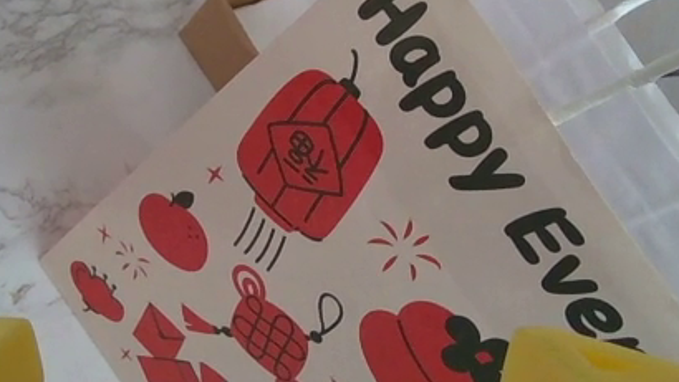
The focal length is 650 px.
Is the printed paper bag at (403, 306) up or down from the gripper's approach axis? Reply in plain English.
For pointing at the printed paper bag at (403, 306), the required vertical shift in the gripper's frame is down.

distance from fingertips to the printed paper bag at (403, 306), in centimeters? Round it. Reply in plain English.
From the fingertips, the distance to the printed paper bag at (403, 306) comes to 13 centimeters.

